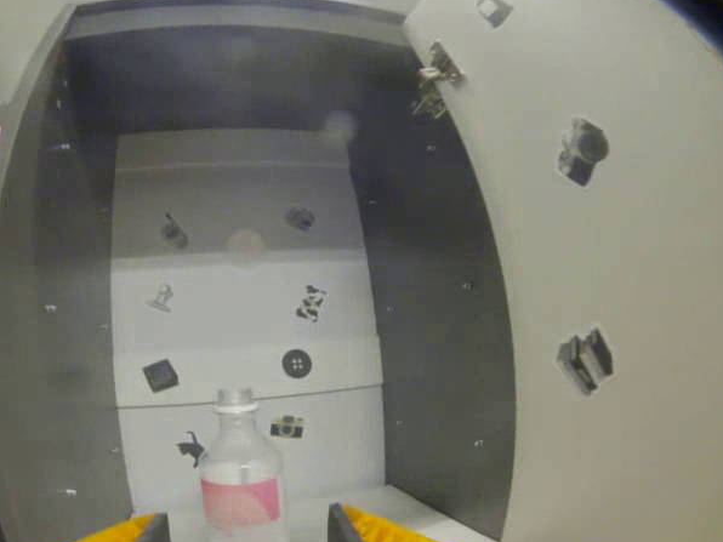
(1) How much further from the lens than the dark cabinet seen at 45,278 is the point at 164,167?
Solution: approx. 0.299 m
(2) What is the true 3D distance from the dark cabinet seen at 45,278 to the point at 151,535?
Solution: approx. 0.236 m
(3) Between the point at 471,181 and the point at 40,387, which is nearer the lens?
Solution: the point at 40,387
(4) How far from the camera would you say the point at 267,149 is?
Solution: approx. 0.595 m
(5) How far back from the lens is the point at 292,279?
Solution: approx. 0.533 m
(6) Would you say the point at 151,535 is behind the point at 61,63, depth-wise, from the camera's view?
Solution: no
